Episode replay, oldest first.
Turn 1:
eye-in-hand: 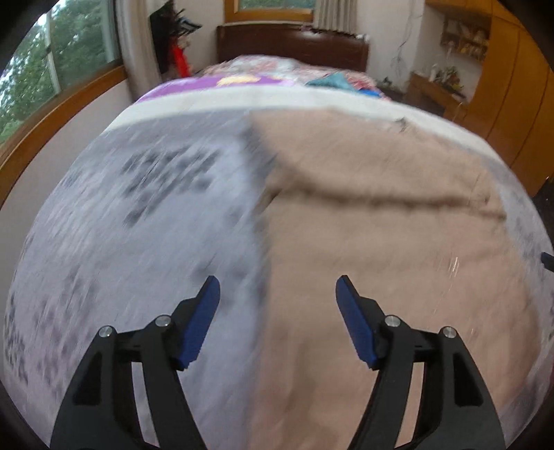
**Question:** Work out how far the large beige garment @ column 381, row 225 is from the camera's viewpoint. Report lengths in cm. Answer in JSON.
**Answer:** {"value_cm": 22.5}

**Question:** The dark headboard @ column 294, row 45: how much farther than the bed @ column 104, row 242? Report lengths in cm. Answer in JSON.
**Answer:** {"value_cm": 159.3}

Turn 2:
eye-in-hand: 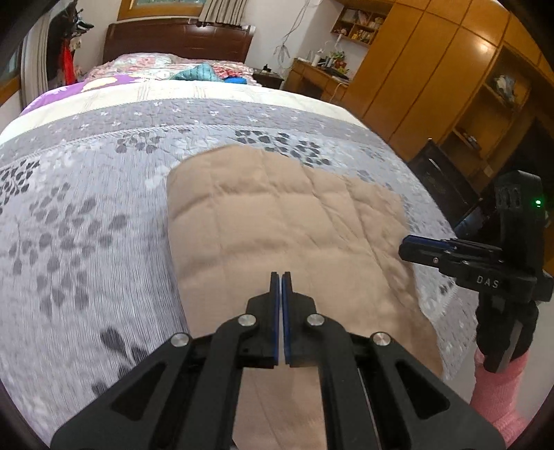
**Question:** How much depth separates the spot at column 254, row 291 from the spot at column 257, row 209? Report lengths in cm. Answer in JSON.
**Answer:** {"value_cm": 3.6}

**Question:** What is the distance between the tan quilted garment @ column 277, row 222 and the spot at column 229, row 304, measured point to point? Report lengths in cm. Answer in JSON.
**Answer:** {"value_cm": 7.3}

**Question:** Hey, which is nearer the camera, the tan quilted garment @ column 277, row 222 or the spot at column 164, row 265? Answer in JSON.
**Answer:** {"value": "tan quilted garment @ column 277, row 222"}

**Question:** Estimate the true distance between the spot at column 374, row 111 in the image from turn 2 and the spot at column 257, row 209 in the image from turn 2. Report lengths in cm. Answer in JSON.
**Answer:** {"value_cm": 197.6}

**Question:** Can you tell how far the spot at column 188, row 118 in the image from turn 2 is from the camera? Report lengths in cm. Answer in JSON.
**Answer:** {"value_cm": 35.9}

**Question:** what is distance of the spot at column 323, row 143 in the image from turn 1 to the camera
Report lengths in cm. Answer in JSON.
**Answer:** {"value_cm": 31.1}

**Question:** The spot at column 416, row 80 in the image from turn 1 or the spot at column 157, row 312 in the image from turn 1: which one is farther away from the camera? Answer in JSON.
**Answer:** {"value": "spot at column 416, row 80 in the image from turn 1"}

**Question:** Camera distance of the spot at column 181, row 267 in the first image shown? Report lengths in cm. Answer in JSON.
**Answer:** {"value_cm": 20.2}

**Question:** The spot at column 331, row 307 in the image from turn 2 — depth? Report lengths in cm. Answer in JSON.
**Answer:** {"value_cm": 13.8}

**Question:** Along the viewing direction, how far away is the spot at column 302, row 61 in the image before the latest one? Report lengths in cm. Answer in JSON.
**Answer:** {"value_cm": 195.7}

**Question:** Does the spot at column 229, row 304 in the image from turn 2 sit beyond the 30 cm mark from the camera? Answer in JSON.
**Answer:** {"value": false}

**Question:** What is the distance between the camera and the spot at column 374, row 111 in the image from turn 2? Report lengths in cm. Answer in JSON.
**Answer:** {"value_cm": 158.9}

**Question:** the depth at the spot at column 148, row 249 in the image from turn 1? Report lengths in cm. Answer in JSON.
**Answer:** {"value_cm": 21.2}

